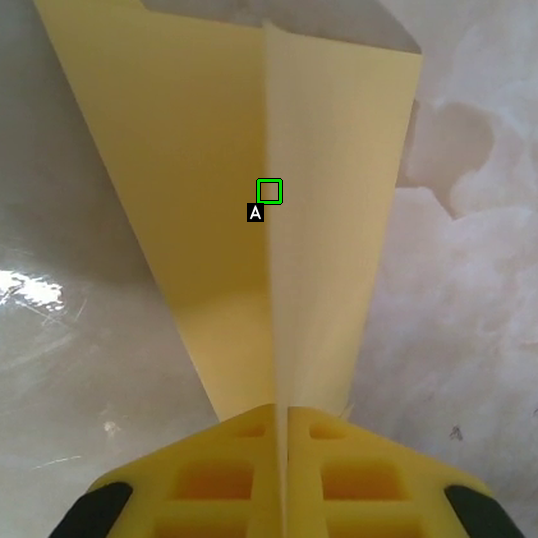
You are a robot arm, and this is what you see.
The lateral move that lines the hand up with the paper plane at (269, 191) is 4 mm to the left.
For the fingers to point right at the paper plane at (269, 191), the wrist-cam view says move up.
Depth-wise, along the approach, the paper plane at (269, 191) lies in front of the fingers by 36 mm.
